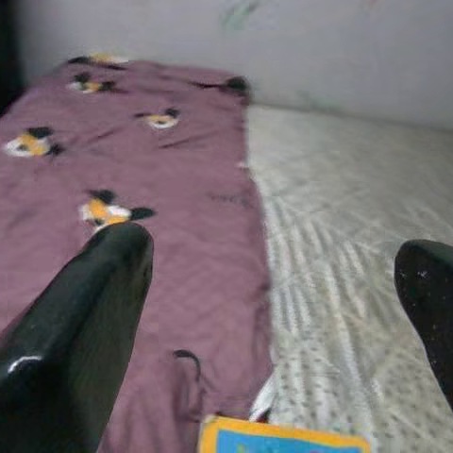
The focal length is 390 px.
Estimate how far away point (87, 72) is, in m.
1.190
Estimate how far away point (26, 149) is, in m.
0.830
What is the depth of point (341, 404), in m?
0.467
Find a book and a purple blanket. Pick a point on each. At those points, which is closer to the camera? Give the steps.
Book: at (225, 434), depth ≈ 39.6 cm
Purple blanket: at (103, 145), depth ≈ 88.8 cm
Compare the depths: 39.6 < 88.8
Answer: book
